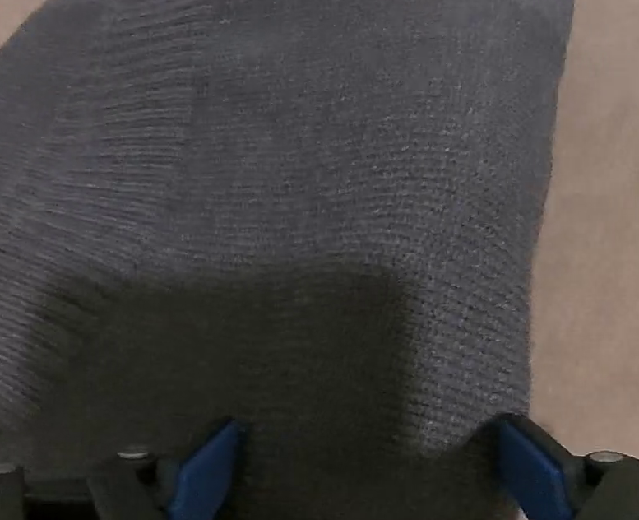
- What is the depth value of the point at (x=588, y=287) (centimetres)? No need to be exact. Just the number.
= 19
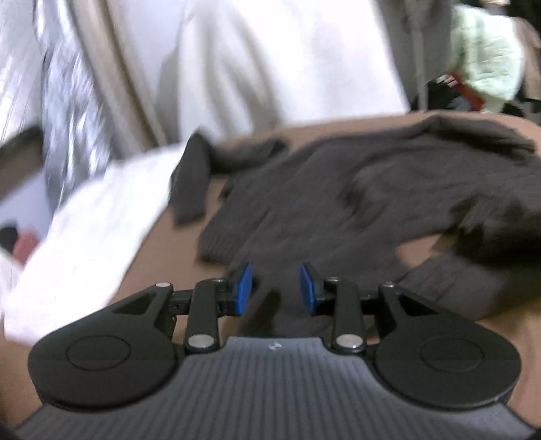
- What is the depth value of the point at (x=337, y=115) (centimetres)? No need to be exact. Just the number.
= 80
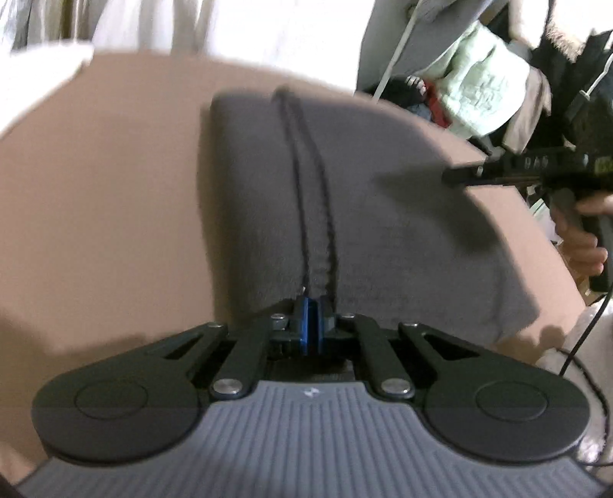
- What is the depth value of the point at (x=260, y=33) (centimetres)? No need to be exact. Just the number.
= 57
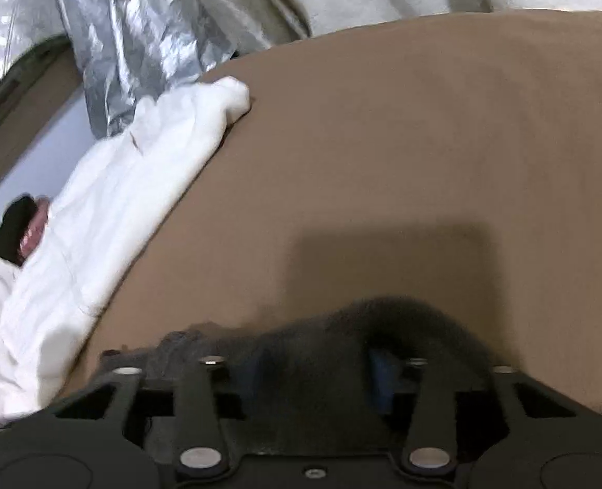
- What is the depth value of the point at (x=321, y=213) (centimetres)? No need to be exact. Just the number.
= 22
